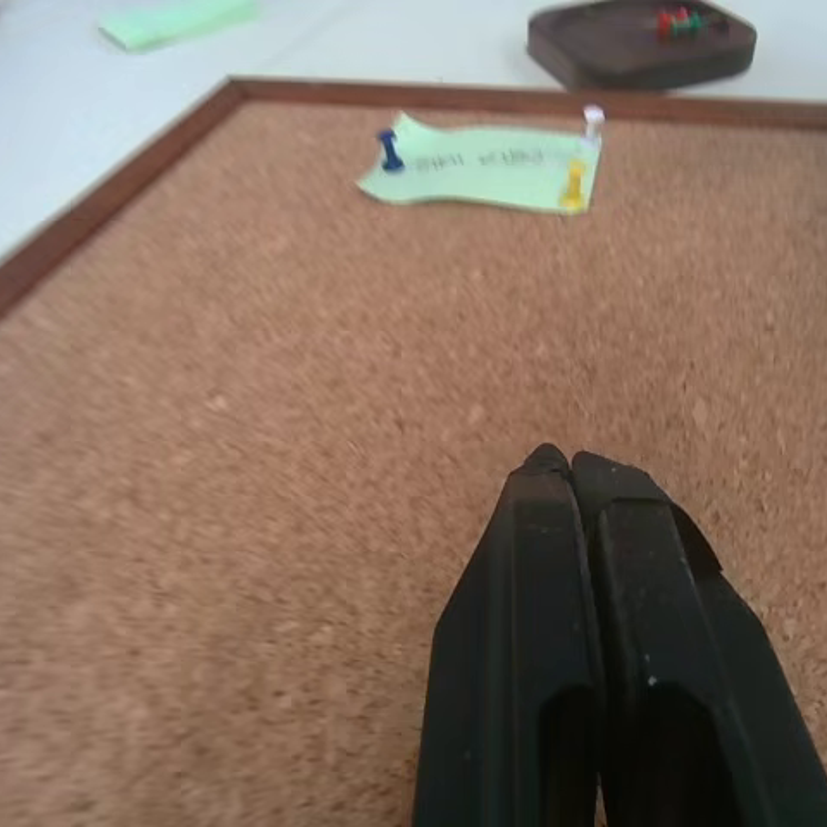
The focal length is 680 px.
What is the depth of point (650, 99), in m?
0.251
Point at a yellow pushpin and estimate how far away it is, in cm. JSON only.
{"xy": [571, 198], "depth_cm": 20.7}
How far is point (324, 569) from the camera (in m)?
0.125
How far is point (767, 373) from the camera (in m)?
0.154
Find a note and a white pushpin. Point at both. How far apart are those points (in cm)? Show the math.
Note: at (490, 164), depth ≈ 22.4 cm
White pushpin: at (593, 116), depth ≈ 22.7 cm
Offset across the image ≈ 3.9 cm
Depth offset = 22.7 - 22.4 = 0.3 cm
Straight-line distance = √(offset across the image² + depth offset²) = √(3.9² + 0.3²) = 3.9 cm
